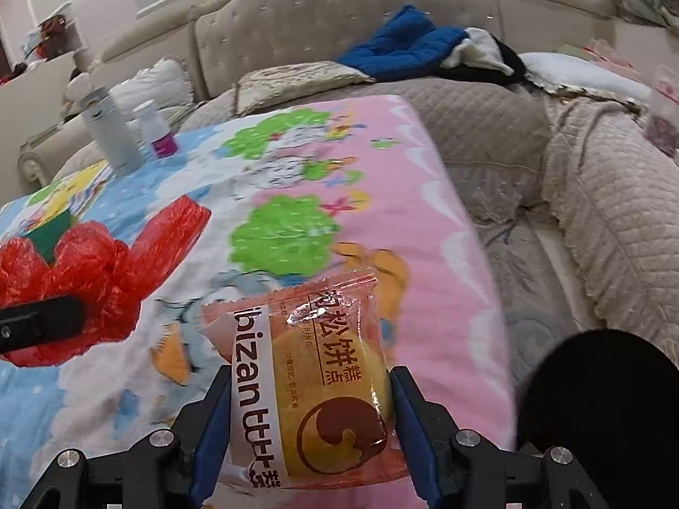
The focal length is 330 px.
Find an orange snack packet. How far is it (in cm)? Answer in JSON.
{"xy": [312, 416], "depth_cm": 9.0}
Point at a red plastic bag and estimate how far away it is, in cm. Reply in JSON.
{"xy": [112, 275], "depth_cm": 13.1}
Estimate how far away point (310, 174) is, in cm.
31.7
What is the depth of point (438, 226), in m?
0.236
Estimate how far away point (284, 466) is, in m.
0.088
